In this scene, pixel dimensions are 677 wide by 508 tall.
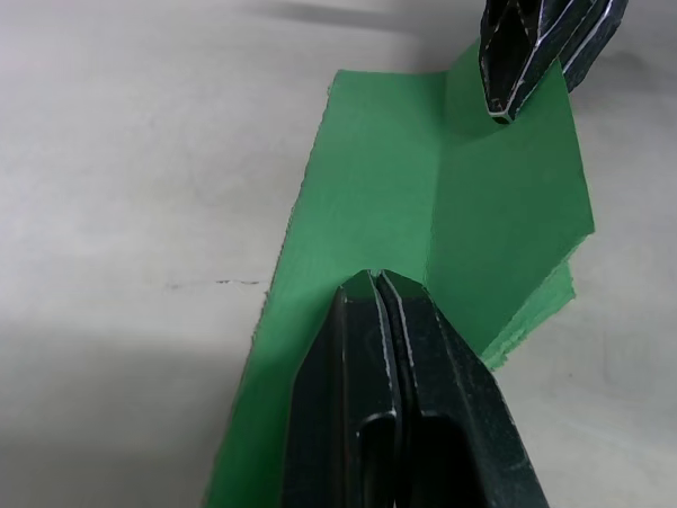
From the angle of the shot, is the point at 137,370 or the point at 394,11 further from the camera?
the point at 394,11

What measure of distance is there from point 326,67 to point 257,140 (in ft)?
0.13

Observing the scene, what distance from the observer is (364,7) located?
17.0cm

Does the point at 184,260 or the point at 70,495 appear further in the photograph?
the point at 184,260

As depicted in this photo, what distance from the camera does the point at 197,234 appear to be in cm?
11.0

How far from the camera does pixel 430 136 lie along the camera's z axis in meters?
0.13

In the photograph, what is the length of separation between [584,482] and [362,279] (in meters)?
0.06

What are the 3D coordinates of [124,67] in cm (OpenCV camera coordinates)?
(-7.1, -6.2, 14.6)

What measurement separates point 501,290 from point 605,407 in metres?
0.03

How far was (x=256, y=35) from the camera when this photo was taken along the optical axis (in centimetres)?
15.8

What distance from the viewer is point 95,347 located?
9.2 centimetres

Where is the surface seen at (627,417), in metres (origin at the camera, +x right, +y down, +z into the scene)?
(0.057, 0.032, 0.086)

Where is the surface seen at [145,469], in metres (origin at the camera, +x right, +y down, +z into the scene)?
(-0.034, 0.038, 0.078)

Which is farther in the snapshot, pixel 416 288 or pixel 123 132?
pixel 123 132

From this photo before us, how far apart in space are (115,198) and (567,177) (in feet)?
0.36

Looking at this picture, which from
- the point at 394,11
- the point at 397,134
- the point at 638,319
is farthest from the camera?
the point at 394,11

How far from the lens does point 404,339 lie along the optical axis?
0.223ft

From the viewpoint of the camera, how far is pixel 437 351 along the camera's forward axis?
66mm

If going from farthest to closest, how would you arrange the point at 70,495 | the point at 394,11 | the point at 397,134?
the point at 394,11 > the point at 397,134 > the point at 70,495

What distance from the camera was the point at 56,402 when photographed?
8.5cm

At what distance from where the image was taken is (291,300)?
9.7cm

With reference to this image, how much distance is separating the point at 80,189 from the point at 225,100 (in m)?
0.05

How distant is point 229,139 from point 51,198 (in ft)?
0.16
